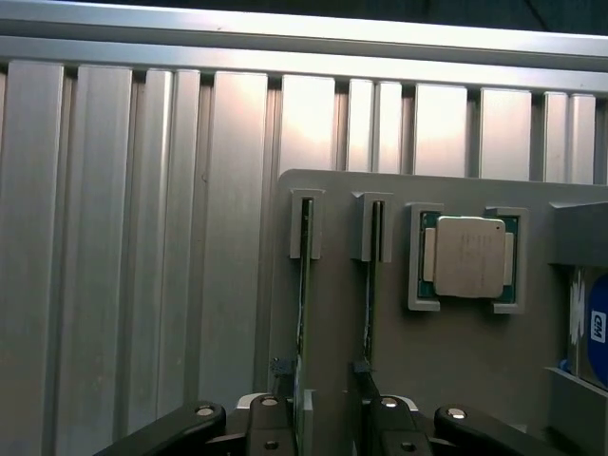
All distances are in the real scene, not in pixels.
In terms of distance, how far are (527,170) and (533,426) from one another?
149mm

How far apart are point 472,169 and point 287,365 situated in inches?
6.50

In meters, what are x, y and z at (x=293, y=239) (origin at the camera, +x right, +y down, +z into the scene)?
(-0.005, 0.004, 0.189)

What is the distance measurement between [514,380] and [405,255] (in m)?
0.10

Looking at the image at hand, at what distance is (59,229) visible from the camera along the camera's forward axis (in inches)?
8.42

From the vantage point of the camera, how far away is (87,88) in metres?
0.22

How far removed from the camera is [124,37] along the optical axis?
0.22 m

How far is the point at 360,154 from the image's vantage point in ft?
0.72

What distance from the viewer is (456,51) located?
0.23 metres

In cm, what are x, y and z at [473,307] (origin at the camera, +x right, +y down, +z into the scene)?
(9.7, 4.3, 21.2)

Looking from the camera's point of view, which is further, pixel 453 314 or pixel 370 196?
pixel 453 314

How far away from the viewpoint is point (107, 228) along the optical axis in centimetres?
21.5

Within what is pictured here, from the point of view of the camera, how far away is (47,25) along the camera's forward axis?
0.22m

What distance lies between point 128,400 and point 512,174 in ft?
0.86

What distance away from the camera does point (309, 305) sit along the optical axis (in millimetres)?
209

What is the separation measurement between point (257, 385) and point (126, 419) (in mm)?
77

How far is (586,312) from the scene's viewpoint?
0.20m

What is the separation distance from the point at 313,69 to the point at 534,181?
0.14 m

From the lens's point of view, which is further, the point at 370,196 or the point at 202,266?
the point at 202,266

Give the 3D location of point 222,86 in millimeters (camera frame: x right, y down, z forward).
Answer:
(-47, -85, 219)

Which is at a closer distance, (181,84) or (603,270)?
(603,270)
